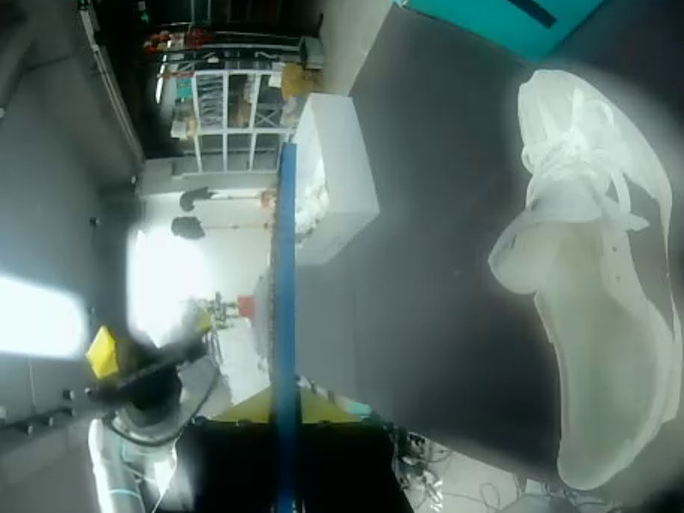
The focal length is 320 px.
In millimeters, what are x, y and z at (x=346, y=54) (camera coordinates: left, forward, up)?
(-116, 2458, 1832)

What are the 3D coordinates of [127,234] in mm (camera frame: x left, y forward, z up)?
(3498, 4355, 423)

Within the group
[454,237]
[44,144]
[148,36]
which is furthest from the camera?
[148,36]

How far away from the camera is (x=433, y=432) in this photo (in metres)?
0.42

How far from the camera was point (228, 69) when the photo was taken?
109.93 inches

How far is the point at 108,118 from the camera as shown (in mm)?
3160

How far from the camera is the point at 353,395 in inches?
28.61

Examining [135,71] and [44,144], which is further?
[135,71]

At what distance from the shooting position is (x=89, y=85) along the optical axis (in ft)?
8.05

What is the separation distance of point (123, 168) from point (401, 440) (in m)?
5.28

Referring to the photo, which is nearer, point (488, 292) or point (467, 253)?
point (488, 292)

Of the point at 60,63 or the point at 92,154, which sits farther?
the point at 92,154

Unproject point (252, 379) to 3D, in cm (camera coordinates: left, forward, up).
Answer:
(126.4, 419.9, -178.0)

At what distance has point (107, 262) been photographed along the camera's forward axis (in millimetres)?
4037

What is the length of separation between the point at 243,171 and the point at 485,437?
550.9 cm

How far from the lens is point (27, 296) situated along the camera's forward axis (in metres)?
1.18

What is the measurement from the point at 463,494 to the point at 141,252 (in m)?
5.18

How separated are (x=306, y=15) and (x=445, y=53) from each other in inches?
165.48

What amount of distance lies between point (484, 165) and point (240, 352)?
14.749 feet

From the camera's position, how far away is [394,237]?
0.54 m

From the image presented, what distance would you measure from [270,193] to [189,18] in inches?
139.80

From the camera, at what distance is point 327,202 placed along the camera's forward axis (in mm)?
557

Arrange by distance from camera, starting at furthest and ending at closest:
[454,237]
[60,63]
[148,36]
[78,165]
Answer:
1. [78,165]
2. [148,36]
3. [60,63]
4. [454,237]
